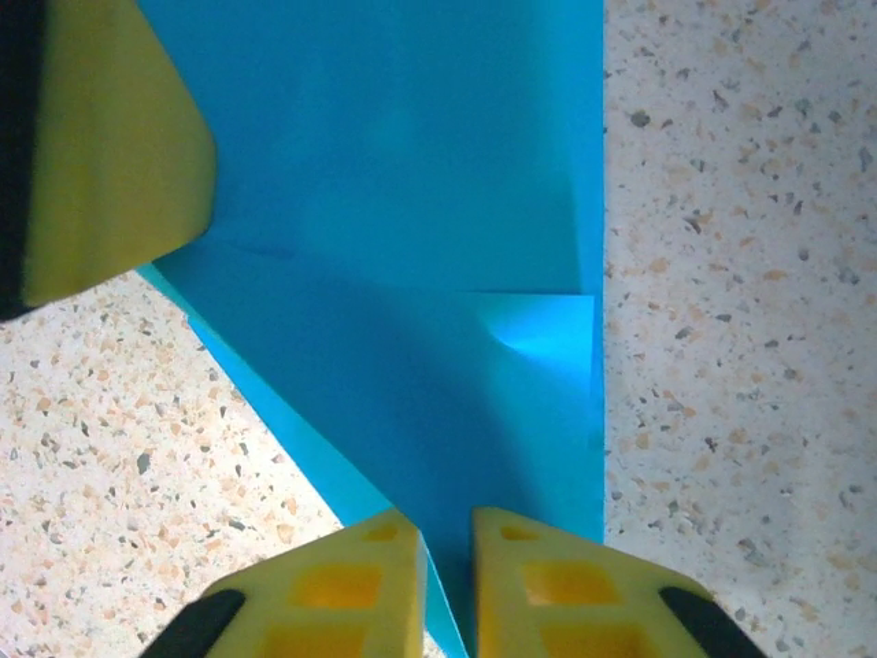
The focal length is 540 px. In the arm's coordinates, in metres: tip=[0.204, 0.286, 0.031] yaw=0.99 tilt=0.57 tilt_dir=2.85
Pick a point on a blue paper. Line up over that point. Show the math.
Blue paper: pixel (391, 281)
Going straight down, the gripper lands at: (457, 519)
Gap right in the picture ≈ -0.013 m
Gap up in the picture ≈ 0.048 m
Picture right, in the arm's axes = (cos(yaw), sin(yaw)) = (cos(0.99), sin(0.99)) = (0.549, 0.836)
Picture up, in the arm's axes = (-sin(yaw), cos(yaw)) = (-0.836, 0.549)
Move = gap right × picture right + gap up × picture up = -0.013 × (0.549, 0.836) + 0.048 × (-0.836, 0.549) = (-0.047, 0.015) m
Goal = tip + move = (0.204, 0.286) + (-0.047, 0.015) = (0.157, 0.301) m
Length of the move = √((-0.047)² + 0.015²) = 0.049 m
Lined up before moving (within 0.02 m)? 0.049 ≥ 0.02, so no
